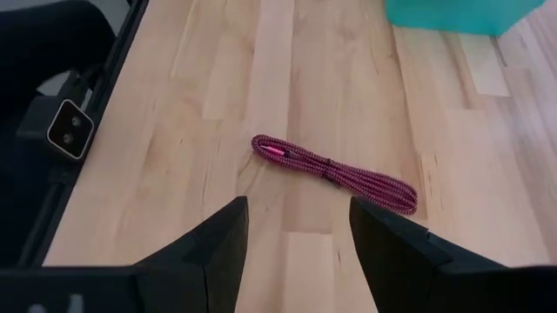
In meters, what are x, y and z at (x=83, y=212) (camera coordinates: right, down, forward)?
(-0.172, 0.048, 0.249)

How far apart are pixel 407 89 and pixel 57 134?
1.191 feet

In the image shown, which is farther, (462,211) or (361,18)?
(361,18)

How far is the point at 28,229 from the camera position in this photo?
24.0cm

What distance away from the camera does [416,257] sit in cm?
6.6

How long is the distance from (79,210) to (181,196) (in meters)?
0.09

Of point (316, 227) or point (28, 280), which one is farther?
point (316, 227)

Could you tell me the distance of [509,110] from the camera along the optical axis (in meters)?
0.33

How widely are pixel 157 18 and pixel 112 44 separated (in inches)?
2.65

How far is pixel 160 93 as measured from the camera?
0.31 meters

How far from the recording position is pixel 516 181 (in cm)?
29.2

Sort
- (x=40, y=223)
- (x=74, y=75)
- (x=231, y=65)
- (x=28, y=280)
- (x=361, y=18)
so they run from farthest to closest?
(x=361, y=18)
(x=231, y=65)
(x=74, y=75)
(x=40, y=223)
(x=28, y=280)

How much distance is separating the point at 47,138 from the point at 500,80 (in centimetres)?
49.5

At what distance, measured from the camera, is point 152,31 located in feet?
1.16

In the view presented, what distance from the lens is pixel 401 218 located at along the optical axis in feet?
0.28

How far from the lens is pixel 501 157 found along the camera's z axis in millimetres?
304

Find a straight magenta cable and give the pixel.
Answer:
(333, 174)

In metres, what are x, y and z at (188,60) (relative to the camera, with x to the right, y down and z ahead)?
(-0.106, -0.118, 0.335)
